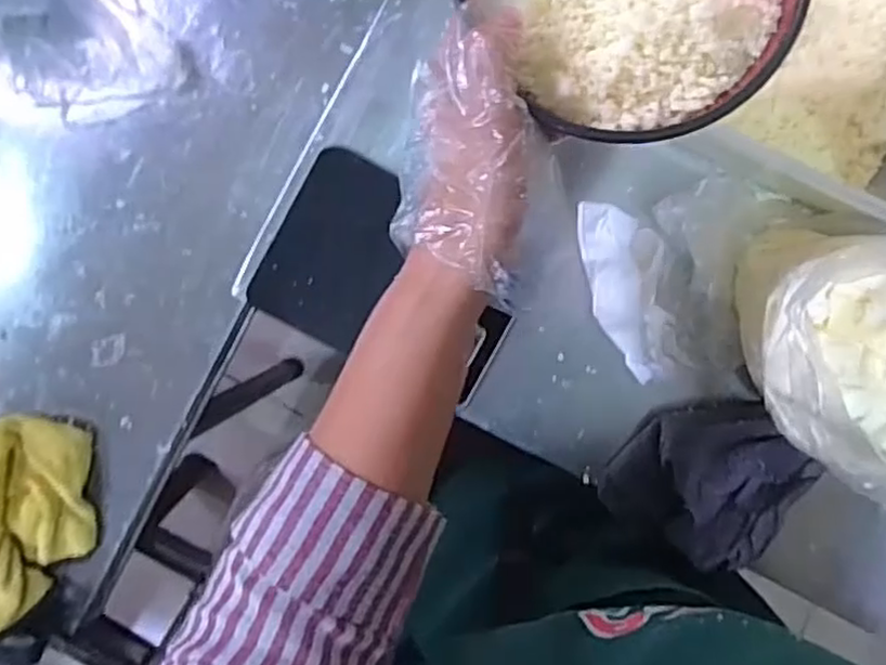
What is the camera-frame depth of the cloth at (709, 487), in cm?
52.0
